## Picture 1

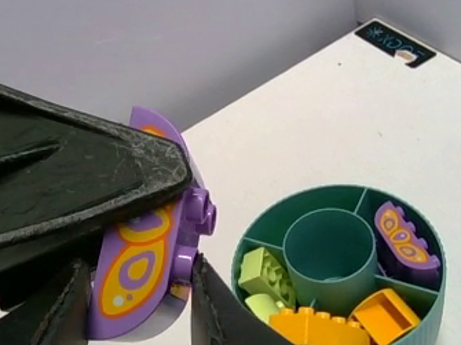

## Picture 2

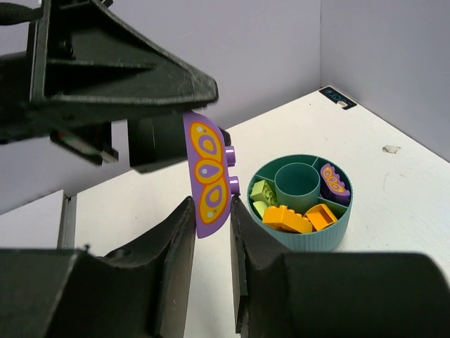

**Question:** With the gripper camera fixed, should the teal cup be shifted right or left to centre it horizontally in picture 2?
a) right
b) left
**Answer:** b

